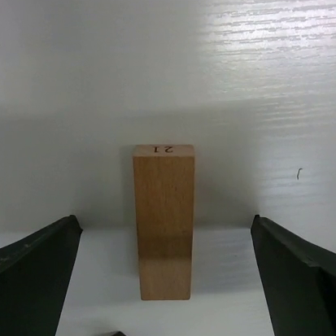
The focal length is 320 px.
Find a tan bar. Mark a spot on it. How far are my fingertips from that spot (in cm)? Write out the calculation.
Where the fingertips would meet: pixel (163, 223), depth ≈ 14.9 cm
Tan bar: pixel (164, 222), depth ≈ 13.5 cm
Ahead = object depth - fingertip depth = 13.5 - 14.9 = -1.4 cm
Right of the fingertips ≈ 0.1 cm
Down from the fingertips ≈ -0.2 cm
Total distance = √(ahead² + right² + down²) = √((-1.4)² + 0.1² + (-0.2)²) = 1.4 cm
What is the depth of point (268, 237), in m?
0.122
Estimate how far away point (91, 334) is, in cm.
18.2
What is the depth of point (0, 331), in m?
0.084
